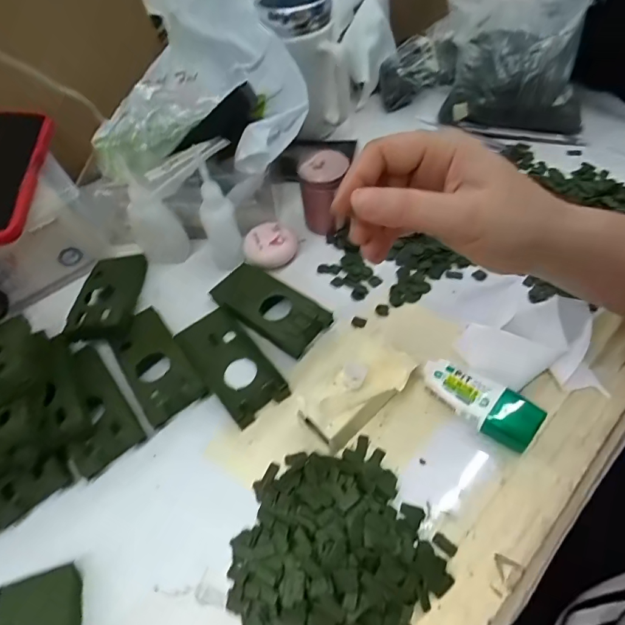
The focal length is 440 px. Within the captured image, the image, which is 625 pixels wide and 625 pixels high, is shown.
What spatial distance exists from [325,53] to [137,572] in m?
0.465

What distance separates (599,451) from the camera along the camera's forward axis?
28.5 cm

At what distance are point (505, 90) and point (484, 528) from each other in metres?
0.435

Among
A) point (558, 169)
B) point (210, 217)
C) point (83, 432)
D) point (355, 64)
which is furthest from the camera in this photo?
point (355, 64)

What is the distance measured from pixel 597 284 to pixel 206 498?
282 mm

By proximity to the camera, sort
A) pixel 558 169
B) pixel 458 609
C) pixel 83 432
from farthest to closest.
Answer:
pixel 558 169 → pixel 83 432 → pixel 458 609

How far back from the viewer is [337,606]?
238 mm

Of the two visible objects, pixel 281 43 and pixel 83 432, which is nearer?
pixel 83 432

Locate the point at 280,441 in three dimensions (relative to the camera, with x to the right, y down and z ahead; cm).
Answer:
(-2.2, 9.0, 31.1)

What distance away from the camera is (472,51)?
0.484m

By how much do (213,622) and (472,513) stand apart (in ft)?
0.541

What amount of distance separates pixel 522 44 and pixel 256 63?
10.99 inches

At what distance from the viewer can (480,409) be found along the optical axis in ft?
0.940

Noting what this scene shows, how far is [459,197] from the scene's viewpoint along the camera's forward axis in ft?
0.747

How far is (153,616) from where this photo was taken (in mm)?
256

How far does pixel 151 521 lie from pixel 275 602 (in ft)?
0.320

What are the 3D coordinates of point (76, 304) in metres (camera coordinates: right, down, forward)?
(-0.200, -0.007, 0.374)

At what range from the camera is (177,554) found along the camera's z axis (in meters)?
0.274

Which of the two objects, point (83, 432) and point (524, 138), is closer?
point (83, 432)

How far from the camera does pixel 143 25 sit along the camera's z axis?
525 mm

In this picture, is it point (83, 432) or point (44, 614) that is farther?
point (83, 432)

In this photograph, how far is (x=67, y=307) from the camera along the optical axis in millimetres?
374

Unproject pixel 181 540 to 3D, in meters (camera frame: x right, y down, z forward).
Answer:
(-0.083, 0.144, 0.279)
